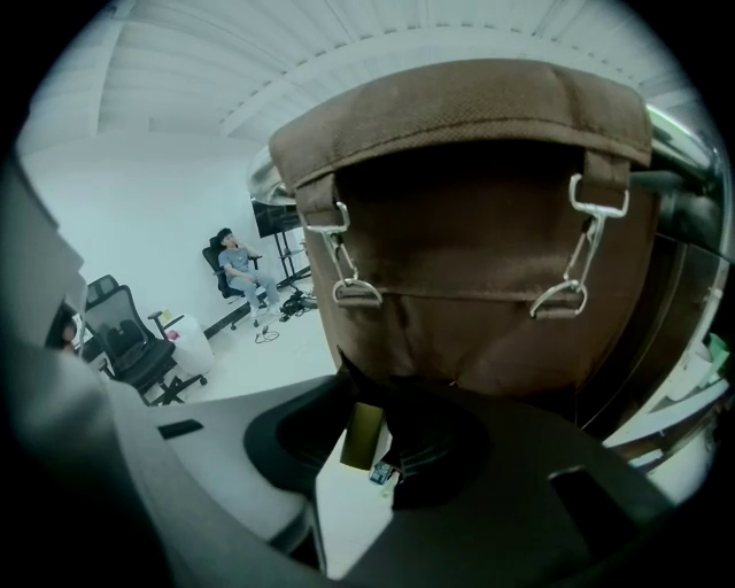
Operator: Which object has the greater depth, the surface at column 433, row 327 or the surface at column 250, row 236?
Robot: The surface at column 250, row 236, I'd say.
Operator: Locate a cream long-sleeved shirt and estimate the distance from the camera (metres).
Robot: No cream long-sleeved shirt in view, so I can't say.
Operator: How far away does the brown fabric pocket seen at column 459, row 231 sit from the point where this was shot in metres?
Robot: 0.07 m, roughly.
